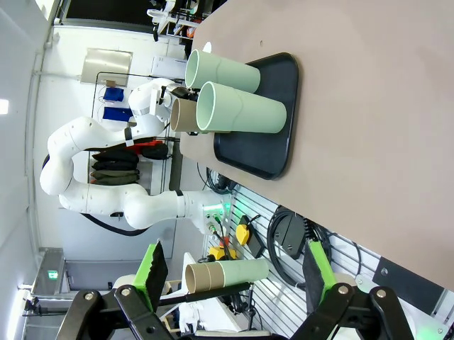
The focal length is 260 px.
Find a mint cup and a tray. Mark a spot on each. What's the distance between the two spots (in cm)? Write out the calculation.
Mint cup: pixel (206, 66), depth ≈ 49.5 cm
Tray: pixel (259, 154), depth ≈ 57.0 cm
Gap across the image ≈ 21.0 cm
Depth gap = 57.0 - 49.5 = 7.5 cm
Total distance = sqrt(gap across the image^2 + depth gap^2) = sqrt(21.0^2 + 7.5^2) = 22.3 cm
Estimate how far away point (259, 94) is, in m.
0.57
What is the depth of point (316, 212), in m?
0.41
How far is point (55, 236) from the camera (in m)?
4.06
